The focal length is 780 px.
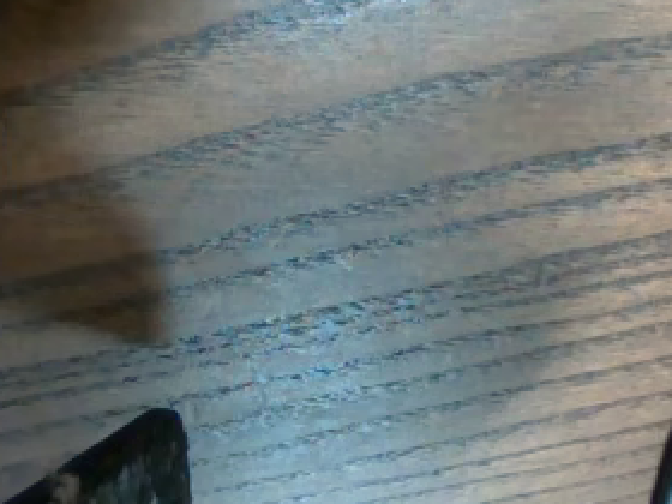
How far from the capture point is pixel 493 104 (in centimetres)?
10.4

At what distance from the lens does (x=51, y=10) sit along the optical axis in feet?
0.30

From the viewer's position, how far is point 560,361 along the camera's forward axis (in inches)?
5.05

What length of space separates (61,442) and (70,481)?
4.3 cm

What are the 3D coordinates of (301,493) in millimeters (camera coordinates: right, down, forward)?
(-5, 39, 132)

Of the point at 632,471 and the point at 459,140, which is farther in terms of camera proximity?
the point at 632,471

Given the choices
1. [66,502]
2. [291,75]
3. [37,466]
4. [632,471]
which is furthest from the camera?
[632,471]

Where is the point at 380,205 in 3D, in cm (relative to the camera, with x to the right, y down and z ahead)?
(0.6, -0.7, 10.9)

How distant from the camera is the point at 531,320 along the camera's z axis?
123 mm

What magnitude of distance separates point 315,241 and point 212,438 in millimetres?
36

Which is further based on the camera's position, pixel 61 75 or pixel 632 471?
pixel 632 471

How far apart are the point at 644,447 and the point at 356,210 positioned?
77 millimetres

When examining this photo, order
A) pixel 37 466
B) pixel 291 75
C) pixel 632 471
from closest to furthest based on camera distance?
pixel 291 75 → pixel 37 466 → pixel 632 471

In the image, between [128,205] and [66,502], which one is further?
[128,205]

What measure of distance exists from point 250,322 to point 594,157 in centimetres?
5.5

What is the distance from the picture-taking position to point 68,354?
0.11m

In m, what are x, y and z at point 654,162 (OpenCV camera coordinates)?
(0.048, -0.013, 0.112)

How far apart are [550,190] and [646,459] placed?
6.4 centimetres

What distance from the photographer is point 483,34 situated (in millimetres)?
99

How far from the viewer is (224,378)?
4.68 inches

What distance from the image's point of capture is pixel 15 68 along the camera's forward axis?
0.09 m

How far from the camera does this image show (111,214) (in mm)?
104

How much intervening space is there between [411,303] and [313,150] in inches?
1.15
